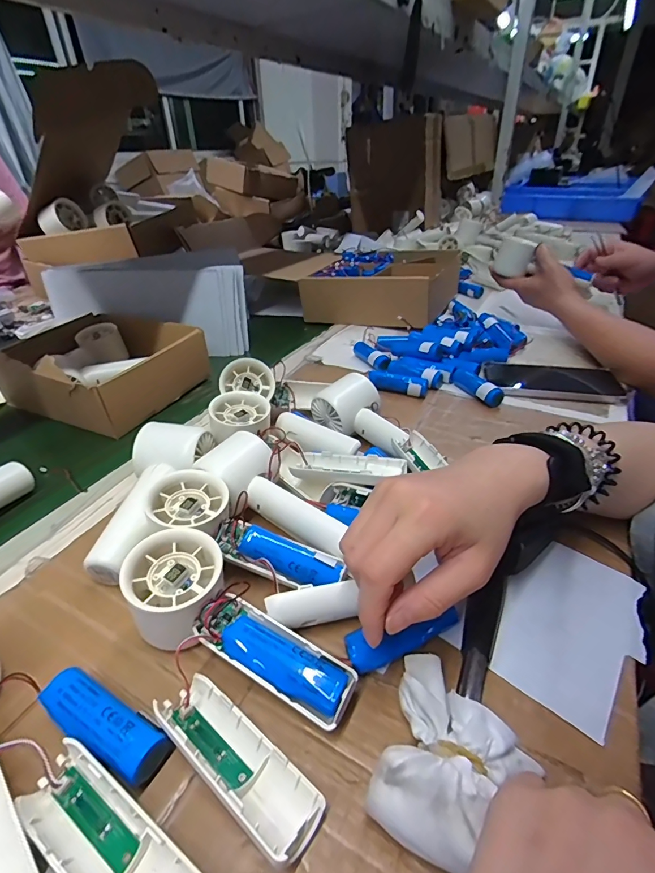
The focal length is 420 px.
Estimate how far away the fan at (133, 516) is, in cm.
33.9
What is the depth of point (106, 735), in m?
0.21
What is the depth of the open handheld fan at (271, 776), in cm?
23.1
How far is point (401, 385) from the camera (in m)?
0.51
